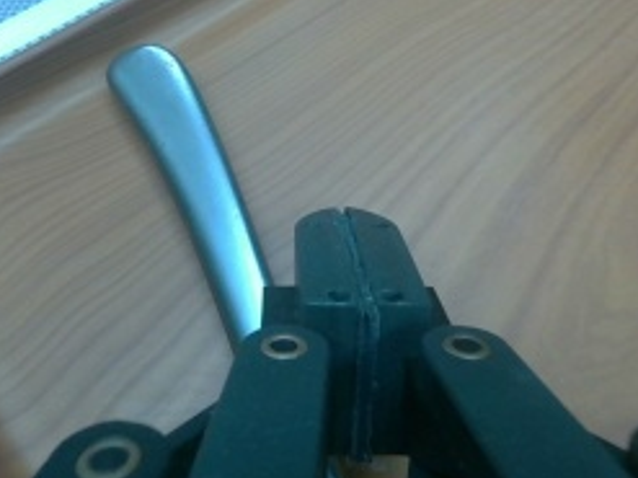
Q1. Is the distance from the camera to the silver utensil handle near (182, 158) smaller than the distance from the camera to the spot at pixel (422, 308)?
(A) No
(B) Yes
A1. A

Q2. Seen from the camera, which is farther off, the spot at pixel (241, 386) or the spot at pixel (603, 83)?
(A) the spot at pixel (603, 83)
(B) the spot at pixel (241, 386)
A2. A

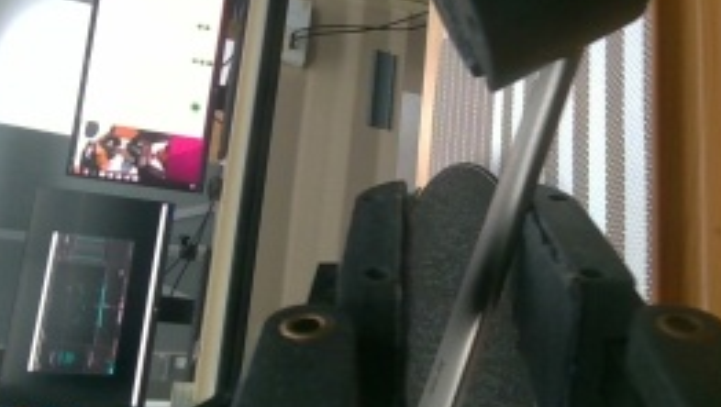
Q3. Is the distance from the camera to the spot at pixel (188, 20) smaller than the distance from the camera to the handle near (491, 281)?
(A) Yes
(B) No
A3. B

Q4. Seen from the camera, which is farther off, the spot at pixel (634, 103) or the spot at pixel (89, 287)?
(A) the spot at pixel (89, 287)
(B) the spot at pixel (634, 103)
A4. A

